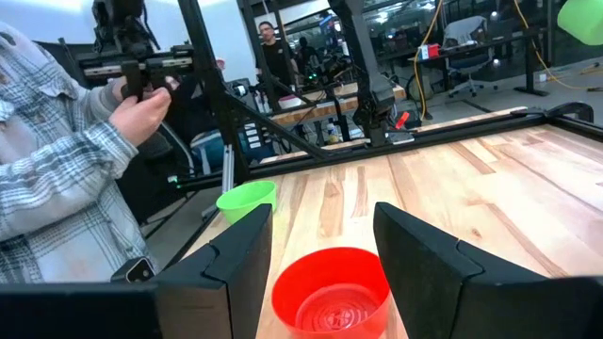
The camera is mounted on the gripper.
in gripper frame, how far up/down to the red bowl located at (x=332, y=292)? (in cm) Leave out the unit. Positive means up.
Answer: -20.0
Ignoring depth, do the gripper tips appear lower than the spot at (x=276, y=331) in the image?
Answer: no
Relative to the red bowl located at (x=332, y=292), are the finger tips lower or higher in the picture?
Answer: higher
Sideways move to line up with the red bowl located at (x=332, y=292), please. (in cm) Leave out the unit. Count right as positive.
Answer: 2.4
